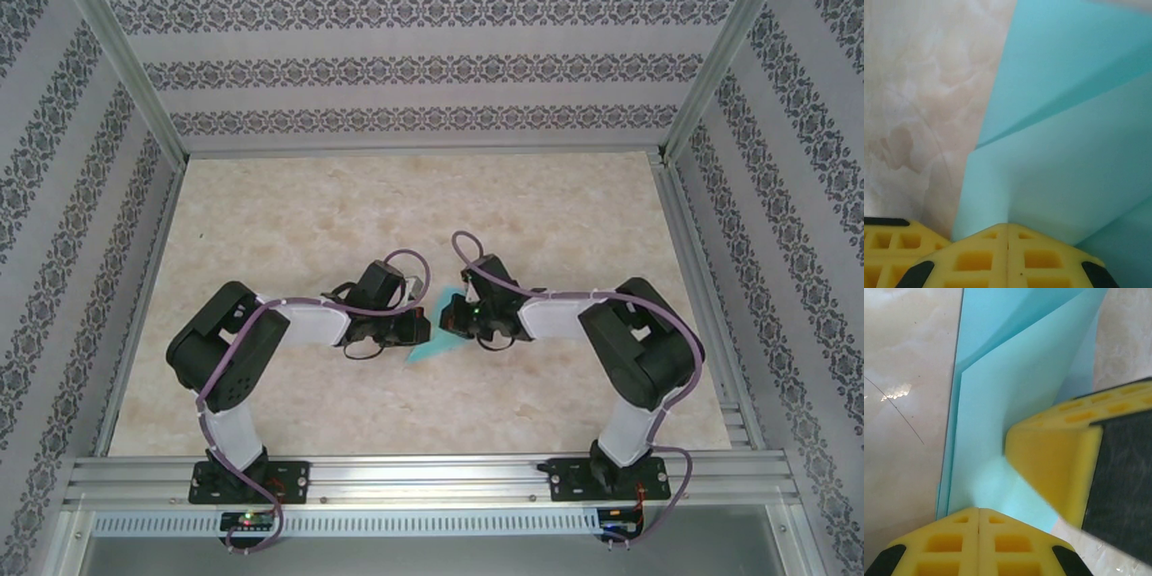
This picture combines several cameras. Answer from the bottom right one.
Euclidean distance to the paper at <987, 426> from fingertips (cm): 4
